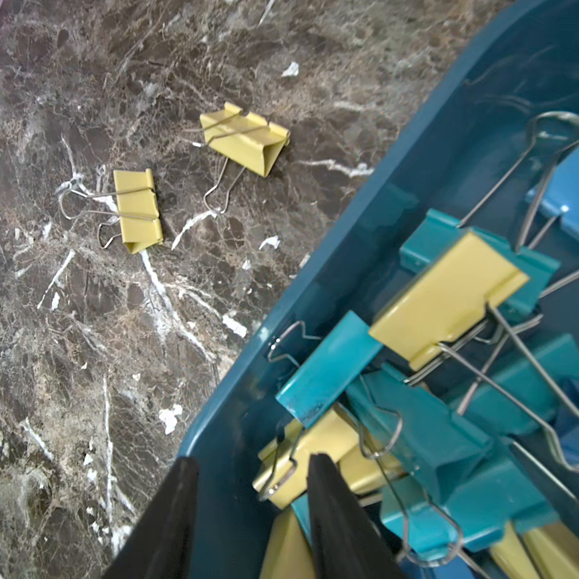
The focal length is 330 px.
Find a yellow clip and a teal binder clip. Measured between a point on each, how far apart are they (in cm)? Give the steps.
Yellow clip: at (471, 278), depth: about 11.9 cm
Teal binder clip: at (442, 445), depth: about 11.2 cm
Difference across the image: about 5.6 cm
Depth difference = 11.9 - 11.2 = 0.7 cm
Straight-line distance = sqrt(difference across the image^2 + depth difference^2) = sqrt(5.6^2 + 0.7^2) = 5.6 cm
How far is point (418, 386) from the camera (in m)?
0.143
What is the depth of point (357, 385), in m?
0.144
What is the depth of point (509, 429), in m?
0.128
